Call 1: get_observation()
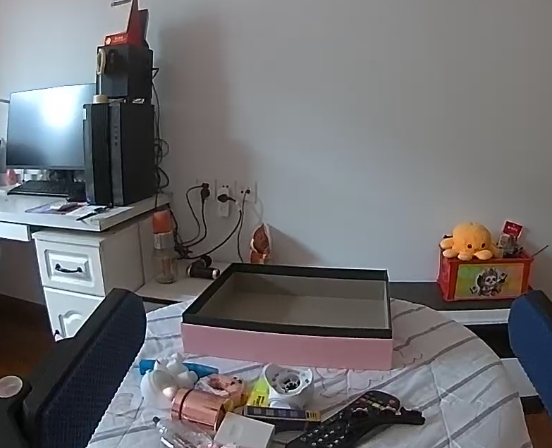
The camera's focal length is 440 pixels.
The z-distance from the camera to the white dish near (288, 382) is 0.47 m.
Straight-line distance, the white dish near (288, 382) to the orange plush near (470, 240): 1.15 m.
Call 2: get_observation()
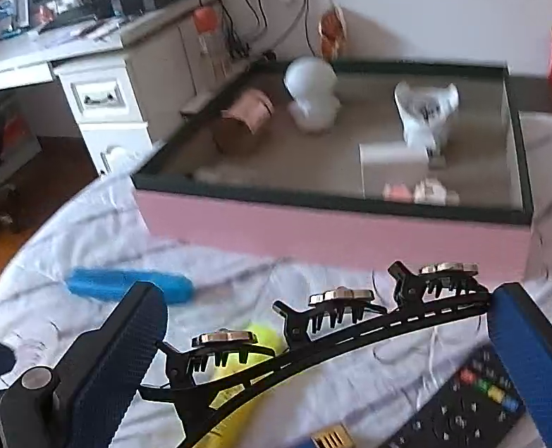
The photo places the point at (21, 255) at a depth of 0.35 m.
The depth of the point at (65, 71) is 1.10 m.
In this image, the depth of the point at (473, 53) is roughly 1.18 m.
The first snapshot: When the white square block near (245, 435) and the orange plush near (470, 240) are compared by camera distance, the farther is the orange plush.
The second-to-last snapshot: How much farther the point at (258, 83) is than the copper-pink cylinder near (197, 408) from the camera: 1.23 m.
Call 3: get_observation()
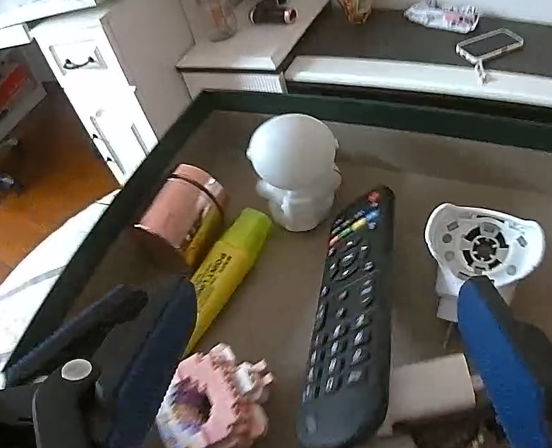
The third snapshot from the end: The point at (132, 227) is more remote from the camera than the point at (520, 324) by 1.38 m.
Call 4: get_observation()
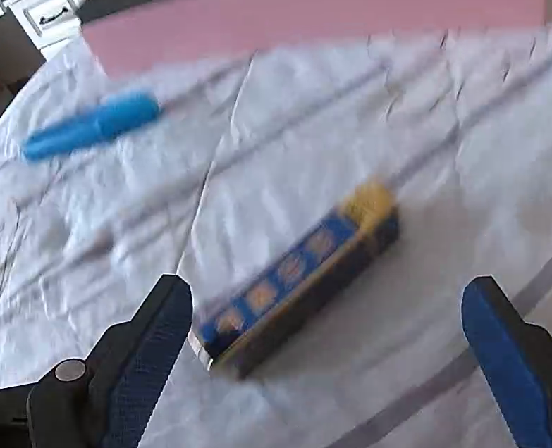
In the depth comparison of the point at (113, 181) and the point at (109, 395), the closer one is the point at (109, 395).
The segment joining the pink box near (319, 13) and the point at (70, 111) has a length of 0.18 m.
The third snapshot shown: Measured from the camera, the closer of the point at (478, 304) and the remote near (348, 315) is the point at (478, 304).
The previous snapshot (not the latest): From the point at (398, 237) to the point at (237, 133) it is 0.14 m.
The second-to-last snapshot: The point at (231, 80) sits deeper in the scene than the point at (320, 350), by 0.84 m.
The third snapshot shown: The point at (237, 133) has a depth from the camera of 0.31 m.
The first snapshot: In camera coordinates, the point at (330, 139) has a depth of 1.62 m.
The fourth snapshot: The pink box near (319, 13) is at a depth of 0.21 m.
